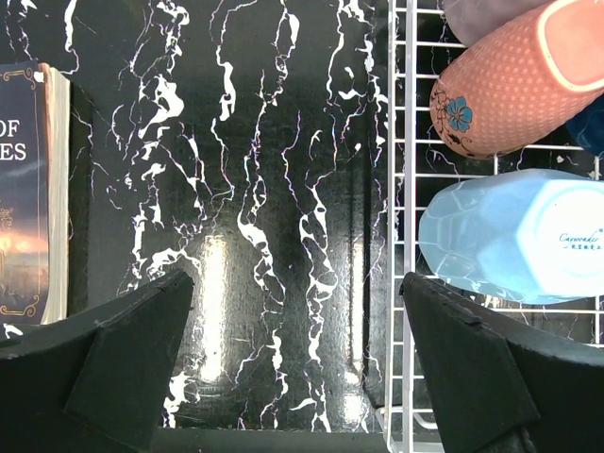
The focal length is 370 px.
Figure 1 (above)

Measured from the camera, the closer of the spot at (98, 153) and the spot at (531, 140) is the spot at (531, 140).
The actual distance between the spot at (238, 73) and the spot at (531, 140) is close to twenty-four centimetres.
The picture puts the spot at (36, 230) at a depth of twenty-nine centimetres.
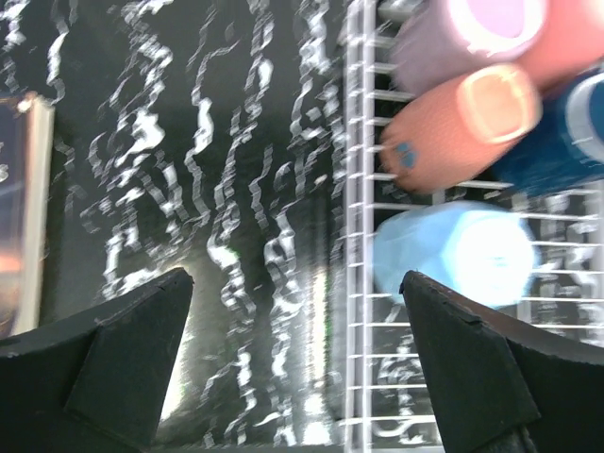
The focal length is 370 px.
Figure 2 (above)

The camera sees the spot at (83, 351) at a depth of seven centimetres.
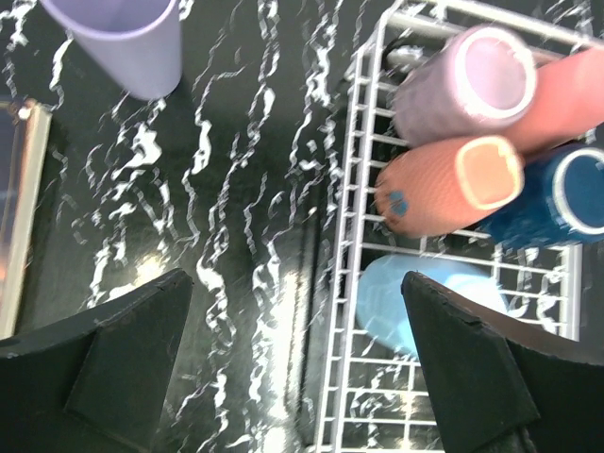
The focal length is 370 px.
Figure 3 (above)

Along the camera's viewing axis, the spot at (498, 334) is eight centimetres out.
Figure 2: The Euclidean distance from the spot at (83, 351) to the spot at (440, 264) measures twenty centimetres.
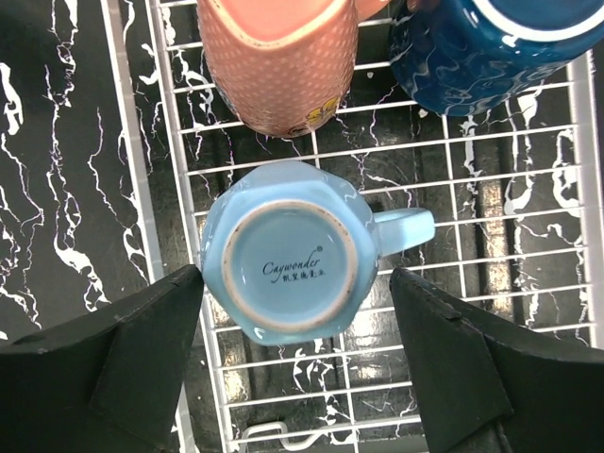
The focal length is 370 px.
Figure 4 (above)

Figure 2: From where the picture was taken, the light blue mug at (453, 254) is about twenty-two centimetres away.
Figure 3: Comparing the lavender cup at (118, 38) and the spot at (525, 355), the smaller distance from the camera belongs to the spot at (525, 355).
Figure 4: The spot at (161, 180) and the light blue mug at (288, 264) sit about nineteen centimetres from each other.
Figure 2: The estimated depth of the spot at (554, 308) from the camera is forty centimetres.
